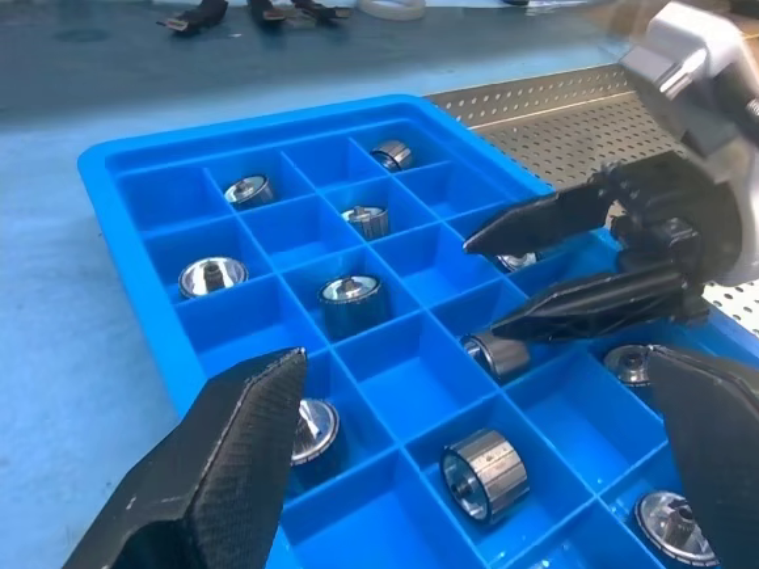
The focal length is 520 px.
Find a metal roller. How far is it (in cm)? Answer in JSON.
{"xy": [481, 468], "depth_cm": 19.7}
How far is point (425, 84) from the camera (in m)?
0.555
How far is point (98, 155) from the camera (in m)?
0.282
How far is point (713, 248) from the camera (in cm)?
20.6
